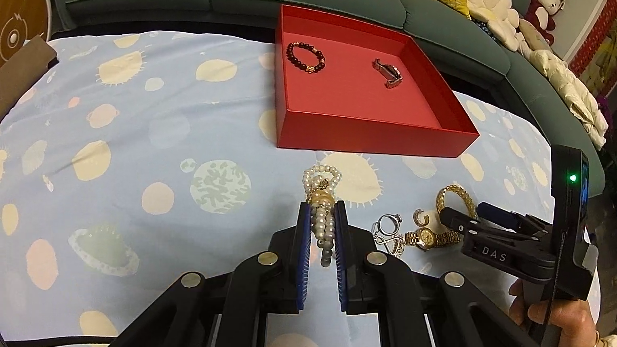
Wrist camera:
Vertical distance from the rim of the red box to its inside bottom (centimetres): 4.7 centimetres
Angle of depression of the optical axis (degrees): 55 degrees
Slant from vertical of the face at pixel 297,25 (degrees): 4 degrees
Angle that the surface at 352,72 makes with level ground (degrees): 0 degrees
